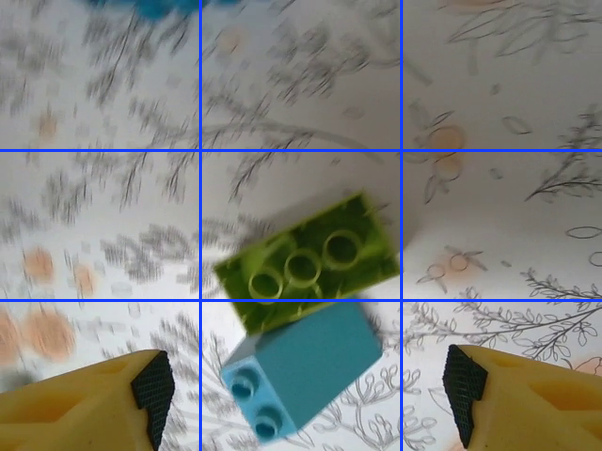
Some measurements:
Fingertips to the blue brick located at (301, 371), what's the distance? around 0.040 m
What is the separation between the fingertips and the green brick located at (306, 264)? around 0.046 m
